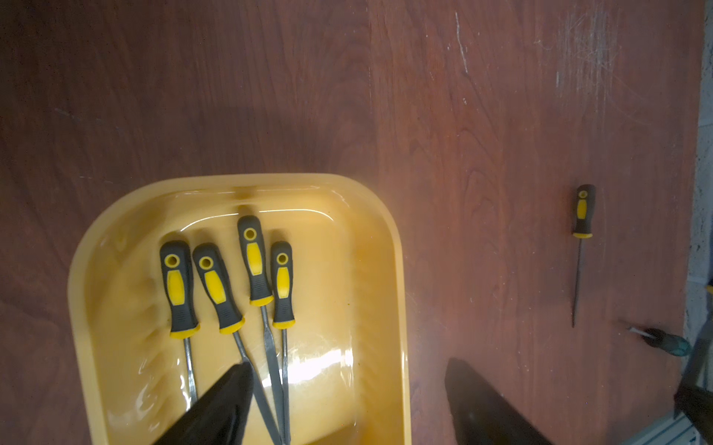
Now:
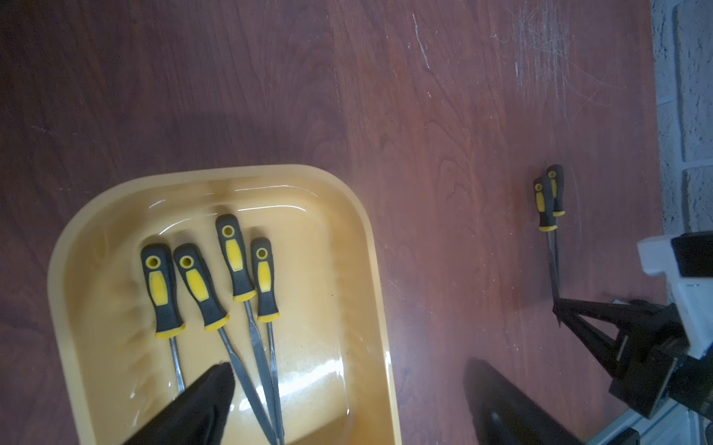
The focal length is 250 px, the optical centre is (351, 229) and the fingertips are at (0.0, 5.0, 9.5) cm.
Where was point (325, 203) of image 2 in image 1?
[349, 210]
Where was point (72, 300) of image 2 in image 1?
[91, 297]
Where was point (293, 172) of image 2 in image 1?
[320, 180]
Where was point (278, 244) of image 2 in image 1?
[299, 249]
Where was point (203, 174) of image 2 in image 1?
[230, 179]
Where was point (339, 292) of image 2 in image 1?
[356, 302]
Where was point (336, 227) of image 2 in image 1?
[358, 235]
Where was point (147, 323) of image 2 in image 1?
[162, 321]
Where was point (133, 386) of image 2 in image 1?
[146, 384]
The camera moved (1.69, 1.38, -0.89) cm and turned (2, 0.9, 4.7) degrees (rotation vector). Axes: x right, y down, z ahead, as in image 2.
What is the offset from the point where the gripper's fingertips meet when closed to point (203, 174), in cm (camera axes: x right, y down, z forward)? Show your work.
In image 1: (230, 179)
Lens distortion: small
Without the rotation = (230, 179) rotated by (-2, -0.9, -4.7) degrees = (222, 198)
Parallax in y = 198 - 174 = 24 px
Pixels from centre = 198 - 229 = -31 px
Depth = (focal length * move down - pixels from centre * move ahead) / parallax = (250 * 1.38 - (-31) * (-0.89)) / 24 = (345 - 27.59) / 24 = 317.41 / 24 = 13.2 cm
Right of the camera ≈ -7.8 cm
Down from the camera ≈ -2.7 cm
Offset = (right, down, depth) - fingertips = (-7.8, -2.7, 13.2) - (0.0, 5.0, 9.5) = (-7.8, -7.7, 3.7) cm
Between the fingers? no
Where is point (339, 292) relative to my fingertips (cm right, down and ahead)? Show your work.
In image 1: (356, 302)
Lens distortion: small
Without the rotation = (356, 302) rotated by (-2, -0.9, -4.7) degrees = (358, 311)
Parallax in x = 358 - 339 = 19 px
Pixels from centre = 358 - 351 = 7 px
Depth = (focal length * move right - pixels from centre * move ahead) / parallax = (250 * 1.69 - 7 * (-0.89)) / 19 = (422.5 - (-6.23)) / 19 = 428.73 / 19 = 22.6 cm
Right of the camera ≈ -1.0 cm
Down from the camera ≈ 5.3 cm
Offset = (right, down, depth) - fingertips = (-1.0, 5.3, 22.6) - (0.0, 5.0, 9.5) = (-1.0, 0.3, 13.1) cm
Between the fingers? no
